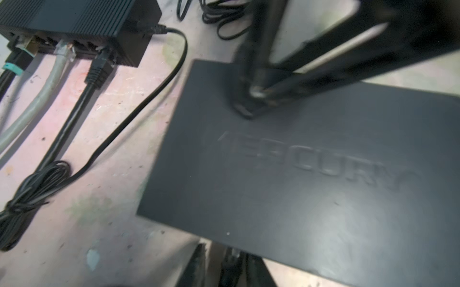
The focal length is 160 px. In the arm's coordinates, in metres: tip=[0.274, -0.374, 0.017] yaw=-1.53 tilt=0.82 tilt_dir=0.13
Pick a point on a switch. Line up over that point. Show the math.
Switch: pixel (298, 186)
Spot straight below the gripper: (224, 246)
Error right in the picture ≈ 0.043 m
Error up in the picture ≈ 0.030 m
Picture right, in the arm's axes = (cos(yaw), sin(yaw)) = (cos(-1.53), sin(-1.53)) = (0.041, -0.999)
Picture up, in the arm's axes = (-sin(yaw), cos(yaw)) = (0.999, 0.041)
Move = error right × picture right + error up × picture up = 0.043 × (0.041, -0.999) + 0.030 × (0.999, 0.041) = (0.032, -0.042) m
Goal = tip + move = (0.274, -0.374) + (0.032, -0.042) = (0.306, -0.416) m
Length of the move = √(0.032² + (-0.042)²) = 0.053 m
Already lined up (within 0.02 m)? 0.053 ≥ 0.02, so no
